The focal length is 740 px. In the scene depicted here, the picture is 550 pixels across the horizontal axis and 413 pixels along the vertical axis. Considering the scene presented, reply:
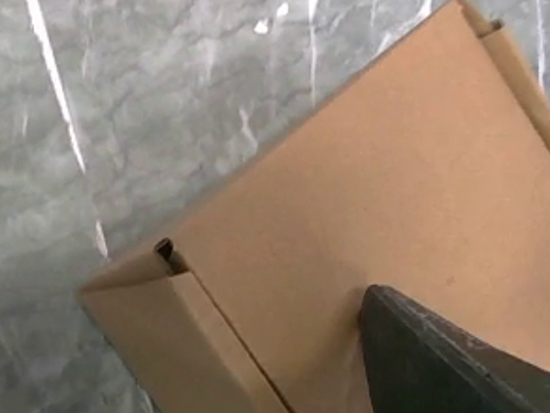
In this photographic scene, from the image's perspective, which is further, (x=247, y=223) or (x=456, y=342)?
(x=247, y=223)

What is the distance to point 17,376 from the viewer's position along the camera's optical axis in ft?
0.57

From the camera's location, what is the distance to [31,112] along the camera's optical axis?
7.29 inches

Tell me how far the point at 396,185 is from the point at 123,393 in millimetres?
87

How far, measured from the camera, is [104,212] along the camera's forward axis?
0.631 feet

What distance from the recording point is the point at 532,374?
0.10 metres

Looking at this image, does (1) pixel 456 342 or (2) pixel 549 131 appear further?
(2) pixel 549 131

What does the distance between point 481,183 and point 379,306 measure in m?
0.06

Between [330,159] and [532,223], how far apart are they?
0.06 metres

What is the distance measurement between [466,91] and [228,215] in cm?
7.4

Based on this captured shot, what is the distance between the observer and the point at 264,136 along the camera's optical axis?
224 mm

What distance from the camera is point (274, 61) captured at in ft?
0.75

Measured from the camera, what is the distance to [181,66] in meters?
0.21

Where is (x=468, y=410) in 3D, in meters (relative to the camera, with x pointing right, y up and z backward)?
(0.024, -0.026, -0.097)

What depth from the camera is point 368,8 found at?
9.99 inches

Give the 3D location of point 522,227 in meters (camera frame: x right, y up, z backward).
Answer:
(0.058, -0.005, -0.185)

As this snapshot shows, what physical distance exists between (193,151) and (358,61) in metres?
0.07

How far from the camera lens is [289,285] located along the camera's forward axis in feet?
0.48

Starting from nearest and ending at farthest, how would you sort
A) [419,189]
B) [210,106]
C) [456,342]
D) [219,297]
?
[456,342] < [219,297] < [419,189] < [210,106]

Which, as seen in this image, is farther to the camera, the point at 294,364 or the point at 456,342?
the point at 294,364

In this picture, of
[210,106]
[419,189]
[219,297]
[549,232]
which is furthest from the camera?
[210,106]

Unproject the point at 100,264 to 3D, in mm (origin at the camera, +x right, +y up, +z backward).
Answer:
(-46, -15, -190)

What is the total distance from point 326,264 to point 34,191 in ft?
0.26
